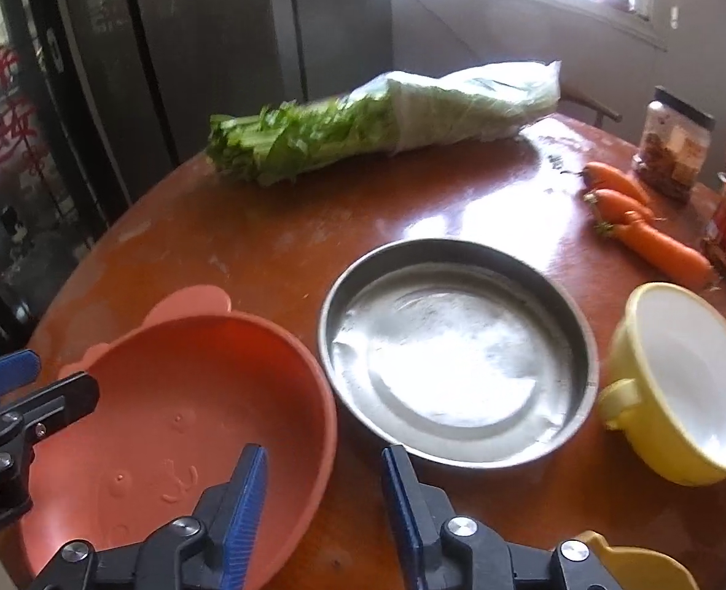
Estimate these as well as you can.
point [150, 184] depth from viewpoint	49.5 in
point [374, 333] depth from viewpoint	7.9 in
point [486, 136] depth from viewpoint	15.5 in
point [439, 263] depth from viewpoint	8.9 in
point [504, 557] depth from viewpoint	2.4 in
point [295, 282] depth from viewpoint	9.0 in
